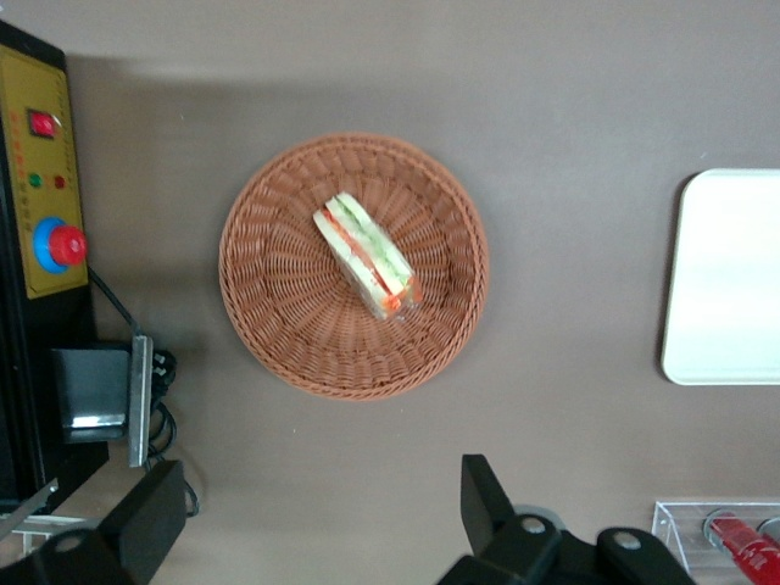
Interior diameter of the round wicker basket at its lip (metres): 0.275 m
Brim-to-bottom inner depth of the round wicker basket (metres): 0.043 m
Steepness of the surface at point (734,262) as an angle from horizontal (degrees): 1°
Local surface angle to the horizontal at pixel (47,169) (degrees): 87°
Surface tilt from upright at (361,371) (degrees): 42°
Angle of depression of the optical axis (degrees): 79°
